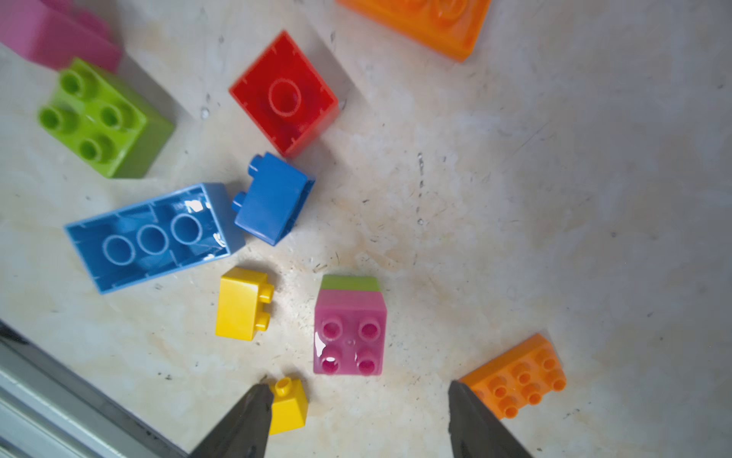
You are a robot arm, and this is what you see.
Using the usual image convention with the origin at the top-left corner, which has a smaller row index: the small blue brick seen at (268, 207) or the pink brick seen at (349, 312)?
The small blue brick.
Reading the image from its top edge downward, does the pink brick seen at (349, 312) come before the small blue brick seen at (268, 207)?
No.
